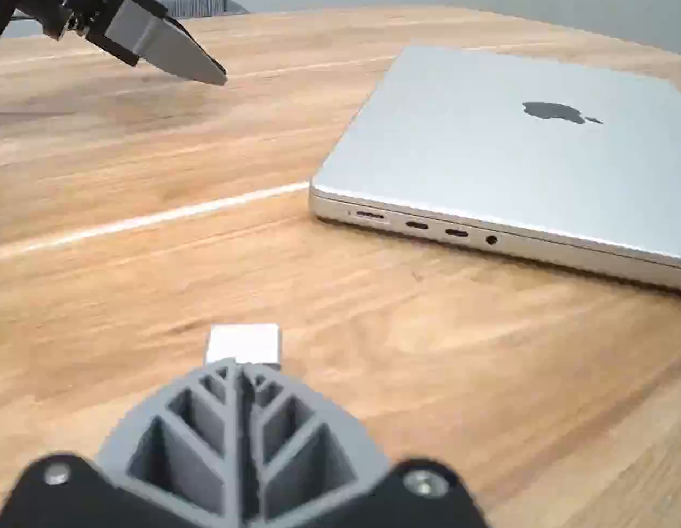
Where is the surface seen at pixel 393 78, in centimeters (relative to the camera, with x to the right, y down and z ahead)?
(4.0, -12.9, 36.7)

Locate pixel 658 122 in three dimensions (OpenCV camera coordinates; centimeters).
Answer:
(19.9, -8.5, 32.8)

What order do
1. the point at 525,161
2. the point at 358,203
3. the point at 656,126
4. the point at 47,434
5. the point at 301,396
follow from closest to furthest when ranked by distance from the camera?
the point at 301,396 → the point at 47,434 → the point at 358,203 → the point at 525,161 → the point at 656,126

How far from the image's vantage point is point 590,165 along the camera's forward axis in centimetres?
25.6

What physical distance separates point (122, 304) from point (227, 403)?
87 mm

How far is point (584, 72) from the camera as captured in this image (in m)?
0.422

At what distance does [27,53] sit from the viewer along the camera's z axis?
46.6 centimetres

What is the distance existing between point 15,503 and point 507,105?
0.328m

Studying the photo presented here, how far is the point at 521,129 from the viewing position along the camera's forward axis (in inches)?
11.47

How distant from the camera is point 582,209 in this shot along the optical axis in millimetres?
217

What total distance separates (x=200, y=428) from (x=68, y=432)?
50 millimetres

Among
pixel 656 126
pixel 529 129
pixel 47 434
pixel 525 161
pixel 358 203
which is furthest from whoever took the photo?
pixel 656 126

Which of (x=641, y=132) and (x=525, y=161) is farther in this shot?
(x=641, y=132)

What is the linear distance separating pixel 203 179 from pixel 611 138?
0.724ft

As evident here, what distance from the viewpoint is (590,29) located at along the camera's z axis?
2559 mm

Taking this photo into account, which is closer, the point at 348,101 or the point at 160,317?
the point at 160,317

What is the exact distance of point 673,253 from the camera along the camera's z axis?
0.194 m

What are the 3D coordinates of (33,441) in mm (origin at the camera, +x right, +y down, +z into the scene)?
(-75, 46, 119)

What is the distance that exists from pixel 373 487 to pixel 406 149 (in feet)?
0.659

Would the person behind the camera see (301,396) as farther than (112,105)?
No

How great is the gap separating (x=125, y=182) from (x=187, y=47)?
0.341 ft

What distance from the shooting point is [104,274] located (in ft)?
0.589

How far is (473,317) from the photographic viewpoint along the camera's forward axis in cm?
18.2
